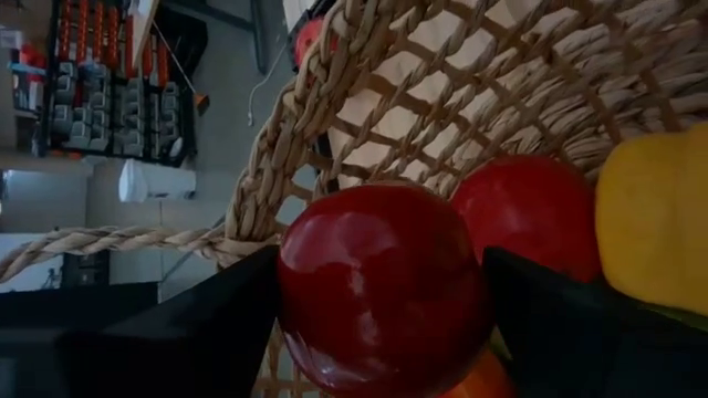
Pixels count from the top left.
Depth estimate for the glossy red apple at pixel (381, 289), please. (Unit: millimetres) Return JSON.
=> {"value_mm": 83}
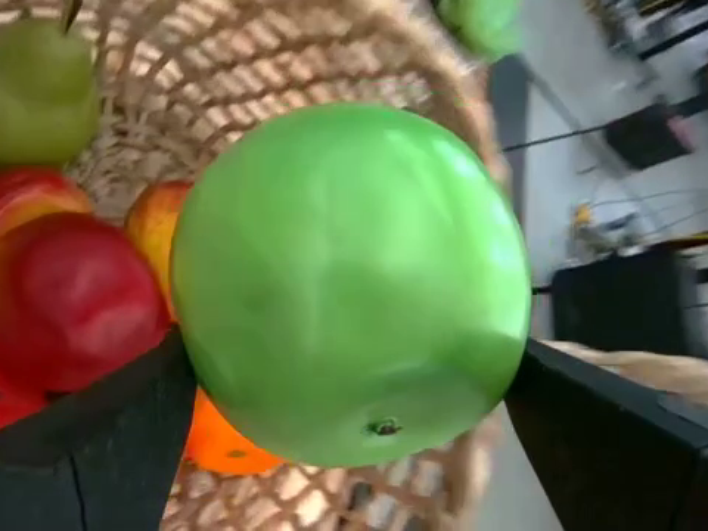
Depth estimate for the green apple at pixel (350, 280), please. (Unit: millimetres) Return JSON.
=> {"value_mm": 78}
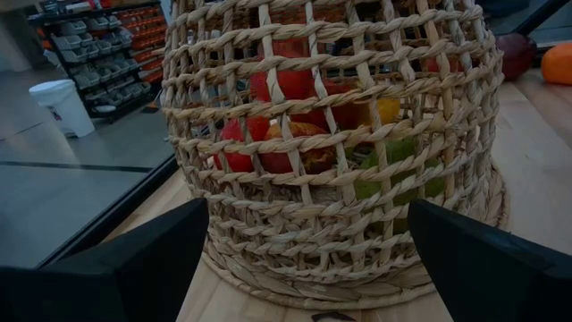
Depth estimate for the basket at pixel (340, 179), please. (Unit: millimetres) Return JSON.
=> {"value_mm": 178}
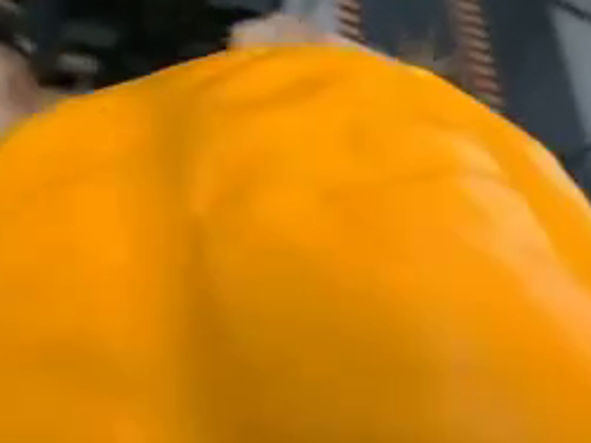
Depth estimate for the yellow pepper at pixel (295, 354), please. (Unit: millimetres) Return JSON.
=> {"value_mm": 62}
